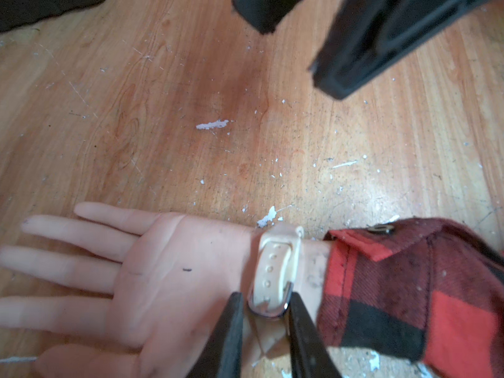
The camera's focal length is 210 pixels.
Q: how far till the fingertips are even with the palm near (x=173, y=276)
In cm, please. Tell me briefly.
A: That'd be 2.0 cm.
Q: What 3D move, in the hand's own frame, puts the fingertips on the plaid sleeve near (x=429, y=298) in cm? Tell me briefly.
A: 7.1 cm to the right, 0.5 cm up and 0.2 cm back from the fingertips.
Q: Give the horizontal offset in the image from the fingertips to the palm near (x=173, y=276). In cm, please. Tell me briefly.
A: I'd say 5.0 cm to the left.
